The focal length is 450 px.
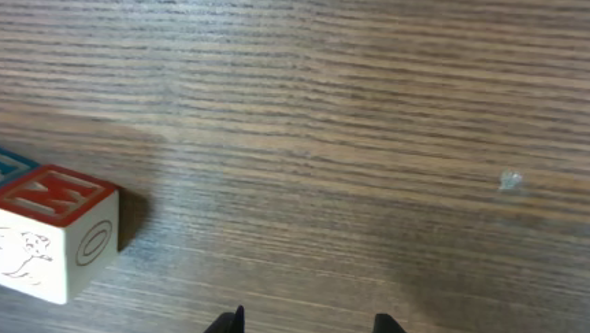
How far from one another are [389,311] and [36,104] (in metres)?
0.139

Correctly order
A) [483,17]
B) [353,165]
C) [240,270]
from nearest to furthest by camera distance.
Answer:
[483,17], [353,165], [240,270]

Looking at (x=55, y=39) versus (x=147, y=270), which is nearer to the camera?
(x=55, y=39)

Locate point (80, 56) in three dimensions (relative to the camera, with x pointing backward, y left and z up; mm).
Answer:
(-141, 68, 34)

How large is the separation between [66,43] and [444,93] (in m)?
0.115

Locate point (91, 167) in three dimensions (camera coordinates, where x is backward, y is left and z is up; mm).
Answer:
(-157, 71, 0)

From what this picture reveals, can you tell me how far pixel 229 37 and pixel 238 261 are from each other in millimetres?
76

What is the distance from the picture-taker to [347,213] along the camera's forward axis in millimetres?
140

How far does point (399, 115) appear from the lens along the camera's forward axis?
12.4 centimetres

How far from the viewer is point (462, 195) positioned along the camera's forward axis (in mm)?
129

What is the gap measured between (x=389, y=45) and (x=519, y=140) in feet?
0.144

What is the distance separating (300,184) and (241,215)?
0.025 m

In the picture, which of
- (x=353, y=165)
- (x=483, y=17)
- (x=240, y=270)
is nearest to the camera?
(x=483, y=17)

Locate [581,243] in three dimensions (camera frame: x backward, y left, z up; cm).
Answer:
(-12.5, -8.3, -2.2)

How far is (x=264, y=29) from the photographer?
12.4 cm

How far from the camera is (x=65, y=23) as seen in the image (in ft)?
0.453

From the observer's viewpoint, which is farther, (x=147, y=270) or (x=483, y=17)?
(x=147, y=270)

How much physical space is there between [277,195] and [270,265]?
0.028 m

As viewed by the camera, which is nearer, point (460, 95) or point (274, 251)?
point (460, 95)

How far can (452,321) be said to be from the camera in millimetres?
146

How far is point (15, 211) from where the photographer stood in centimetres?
13.4

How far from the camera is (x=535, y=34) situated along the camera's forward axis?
0.108 metres

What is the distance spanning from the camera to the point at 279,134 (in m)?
0.135
